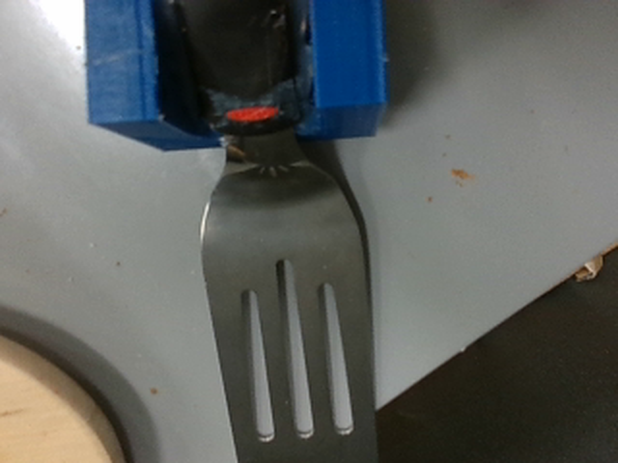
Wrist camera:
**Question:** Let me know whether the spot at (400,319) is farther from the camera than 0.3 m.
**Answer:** nope

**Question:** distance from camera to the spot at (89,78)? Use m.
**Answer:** 0.098 m or so.

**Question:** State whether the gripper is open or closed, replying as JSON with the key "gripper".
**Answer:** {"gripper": "closed"}

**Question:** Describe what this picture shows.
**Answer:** A slotted metal spatula with a black handle sits between blue gripper jaws above a grey surface scattered with crumbs, with a rounded pale wooden object at the lower left.

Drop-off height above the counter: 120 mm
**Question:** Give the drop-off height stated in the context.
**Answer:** 120 mm

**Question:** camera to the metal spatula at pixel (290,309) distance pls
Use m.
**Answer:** Roughly 0.161 m.

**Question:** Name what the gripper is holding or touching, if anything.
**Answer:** A slotted metal spatula's handle

